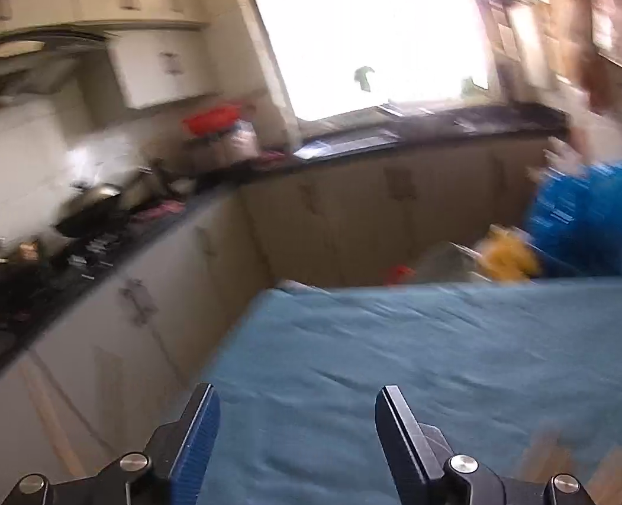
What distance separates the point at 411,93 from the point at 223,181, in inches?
Around 42.2 in.
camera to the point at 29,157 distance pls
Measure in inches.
Estimated at 45.9 in.
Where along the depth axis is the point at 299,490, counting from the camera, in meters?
The camera is 0.274 m from the point at 299,490.
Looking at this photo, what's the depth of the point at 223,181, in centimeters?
About 161.4 cm from the camera.
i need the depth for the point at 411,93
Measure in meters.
It's 1.746 m away.
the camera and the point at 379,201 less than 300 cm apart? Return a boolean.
true
